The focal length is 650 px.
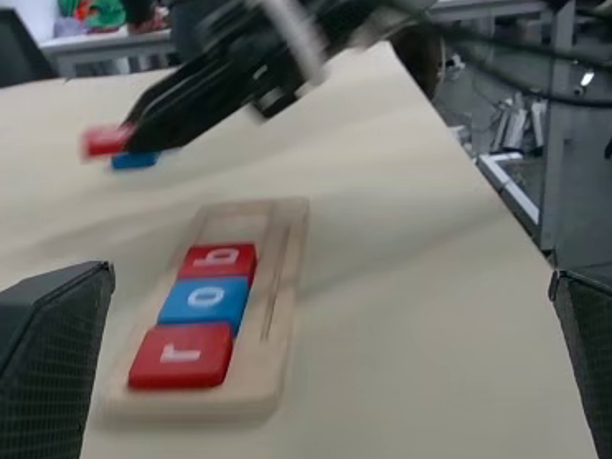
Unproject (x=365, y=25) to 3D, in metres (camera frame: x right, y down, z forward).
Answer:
(0.028, -0.099, 0.320)

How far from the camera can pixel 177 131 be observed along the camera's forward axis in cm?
31.3

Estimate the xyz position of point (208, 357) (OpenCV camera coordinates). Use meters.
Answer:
(-0.031, 0.041, 0.206)

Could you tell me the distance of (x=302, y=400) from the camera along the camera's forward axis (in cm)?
20.0

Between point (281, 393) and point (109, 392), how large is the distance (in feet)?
0.179

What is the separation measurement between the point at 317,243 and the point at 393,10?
0.124m

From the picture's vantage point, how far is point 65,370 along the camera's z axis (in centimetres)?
7.9

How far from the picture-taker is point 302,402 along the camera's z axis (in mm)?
199

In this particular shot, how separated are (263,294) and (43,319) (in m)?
0.177

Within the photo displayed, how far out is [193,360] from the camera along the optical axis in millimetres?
205

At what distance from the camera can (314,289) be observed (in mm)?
261

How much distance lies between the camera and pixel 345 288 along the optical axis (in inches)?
10.26

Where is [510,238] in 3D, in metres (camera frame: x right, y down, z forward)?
(0.088, 0.004, 0.285)

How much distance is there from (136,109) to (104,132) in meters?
0.023

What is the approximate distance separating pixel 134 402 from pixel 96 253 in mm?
122

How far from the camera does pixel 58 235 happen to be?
32.6 cm

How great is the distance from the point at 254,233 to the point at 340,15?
0.363 ft

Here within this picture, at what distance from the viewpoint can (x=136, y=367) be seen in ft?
0.668
